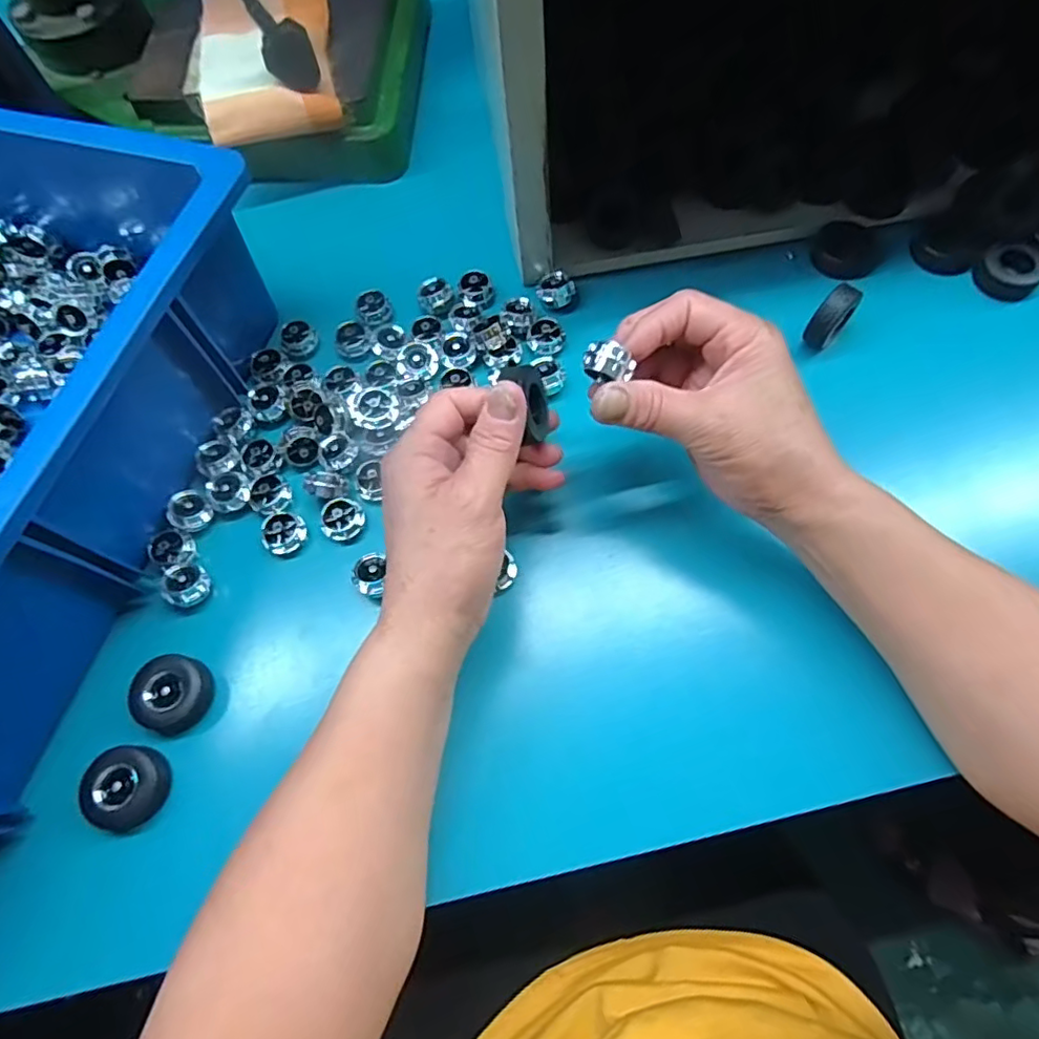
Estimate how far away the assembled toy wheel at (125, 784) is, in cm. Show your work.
Edge pixels: (78, 788), (171, 788)
Real size ≈ 4.6 cm
Apparent size = 171 − 78 = 93 px
Focal length ≈ 620 px
Distance from the camera = focal length × real size ÷ apparent size = 620 × 4.6 ÷ 93 = 30.7 cm
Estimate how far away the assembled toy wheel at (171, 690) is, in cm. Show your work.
Edge pixels: (127, 696), (214, 696)
Real size ≈ 4.6 cm
Apparent size = 214 − 127 = 87 px
Distance from the camera = focal length × real size ÷ apparent size = 620 × 4.6 ÷ 87 = 32.8 cm
